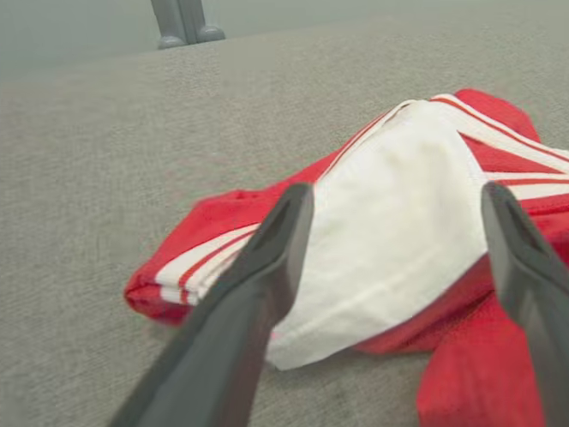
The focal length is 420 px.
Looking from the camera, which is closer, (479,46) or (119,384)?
(119,384)

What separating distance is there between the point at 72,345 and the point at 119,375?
2.7 centimetres

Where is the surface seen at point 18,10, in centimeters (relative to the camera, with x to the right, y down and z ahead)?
(-35.5, -27.5, 61.6)

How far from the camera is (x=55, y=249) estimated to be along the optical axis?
0.786ft

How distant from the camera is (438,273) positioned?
0.497 ft

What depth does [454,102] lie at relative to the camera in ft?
0.653

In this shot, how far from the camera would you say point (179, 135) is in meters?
0.292

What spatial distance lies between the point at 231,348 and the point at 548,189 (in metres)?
0.144

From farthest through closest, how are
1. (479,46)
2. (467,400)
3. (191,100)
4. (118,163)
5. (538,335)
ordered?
(479,46) → (191,100) → (118,163) → (467,400) → (538,335)

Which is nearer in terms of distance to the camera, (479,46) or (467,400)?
(467,400)

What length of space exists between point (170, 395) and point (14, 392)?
0.529ft

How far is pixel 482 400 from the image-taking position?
135 millimetres

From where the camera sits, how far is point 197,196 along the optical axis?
0.832 feet

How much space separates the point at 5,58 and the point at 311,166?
608 millimetres

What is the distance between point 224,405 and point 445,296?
0.112 meters

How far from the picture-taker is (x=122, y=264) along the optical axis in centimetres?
22.8

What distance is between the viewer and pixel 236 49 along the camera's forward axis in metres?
0.378

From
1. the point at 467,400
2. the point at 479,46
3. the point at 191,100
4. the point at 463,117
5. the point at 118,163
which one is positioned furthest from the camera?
the point at 479,46

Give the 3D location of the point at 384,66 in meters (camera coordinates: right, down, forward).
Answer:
(0.085, -0.128, 0.342)

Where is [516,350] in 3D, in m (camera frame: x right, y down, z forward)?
(0.082, 0.050, 0.138)

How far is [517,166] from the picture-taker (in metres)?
0.167

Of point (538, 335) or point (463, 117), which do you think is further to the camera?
point (463, 117)

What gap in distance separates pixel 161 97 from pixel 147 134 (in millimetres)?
46
